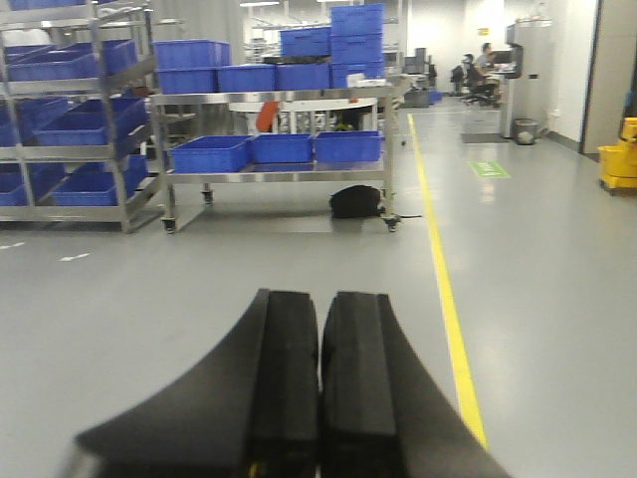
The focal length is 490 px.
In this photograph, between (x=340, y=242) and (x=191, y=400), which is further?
(x=340, y=242)

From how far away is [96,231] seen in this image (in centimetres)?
313.3

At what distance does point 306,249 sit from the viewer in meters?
2.68

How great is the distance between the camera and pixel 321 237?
9.351 feet

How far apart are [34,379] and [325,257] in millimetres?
1400

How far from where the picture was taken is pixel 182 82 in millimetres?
2859

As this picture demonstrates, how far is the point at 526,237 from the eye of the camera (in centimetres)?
273.5

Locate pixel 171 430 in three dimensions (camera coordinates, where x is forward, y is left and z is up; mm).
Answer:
(64, 17, -28)

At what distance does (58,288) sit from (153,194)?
122.6cm

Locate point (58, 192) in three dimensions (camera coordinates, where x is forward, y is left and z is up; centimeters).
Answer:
(305.6, 152.2, 14.3)

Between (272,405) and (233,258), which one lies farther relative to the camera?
(233,258)

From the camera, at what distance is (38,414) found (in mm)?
1473

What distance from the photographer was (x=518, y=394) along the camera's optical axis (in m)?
1.49

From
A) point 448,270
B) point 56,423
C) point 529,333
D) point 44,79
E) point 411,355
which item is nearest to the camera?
point 411,355

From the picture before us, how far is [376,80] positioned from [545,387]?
6.097 ft

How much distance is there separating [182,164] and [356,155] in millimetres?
1094

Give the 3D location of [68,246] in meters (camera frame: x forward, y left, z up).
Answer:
(2.884, 1.380, -0.178)

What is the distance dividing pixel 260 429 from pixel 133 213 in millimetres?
3258

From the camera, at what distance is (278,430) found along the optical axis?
0.07 meters

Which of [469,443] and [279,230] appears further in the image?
[279,230]

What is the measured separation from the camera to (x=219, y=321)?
196.0 cm

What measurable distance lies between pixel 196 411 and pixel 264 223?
10.122 feet

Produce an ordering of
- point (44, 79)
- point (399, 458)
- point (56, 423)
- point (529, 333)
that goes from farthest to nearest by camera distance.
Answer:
1. point (44, 79)
2. point (529, 333)
3. point (56, 423)
4. point (399, 458)
